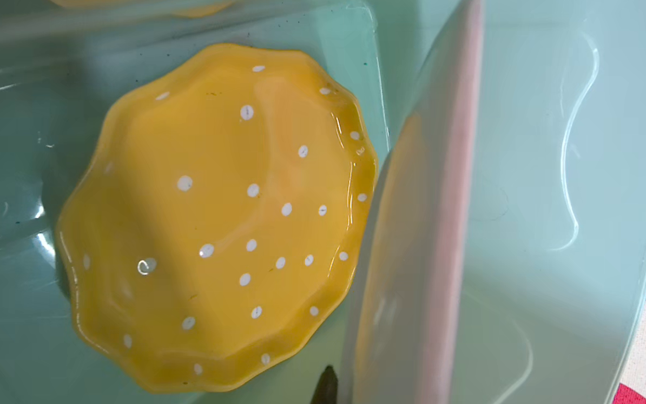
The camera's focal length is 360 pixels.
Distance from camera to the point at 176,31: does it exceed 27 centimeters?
No
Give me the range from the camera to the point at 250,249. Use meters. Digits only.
0.233
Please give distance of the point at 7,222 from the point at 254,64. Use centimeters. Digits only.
12.9
